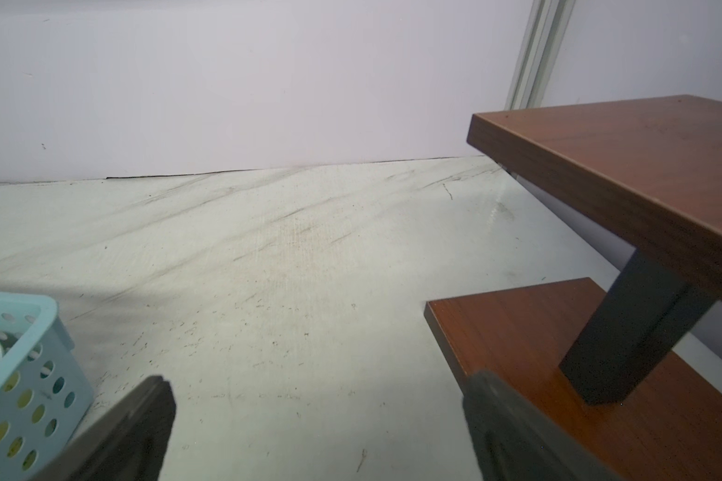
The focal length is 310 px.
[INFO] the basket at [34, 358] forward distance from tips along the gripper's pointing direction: 5.0 cm
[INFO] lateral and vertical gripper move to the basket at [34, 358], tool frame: 14.8 cm to the left / 4.9 cm down
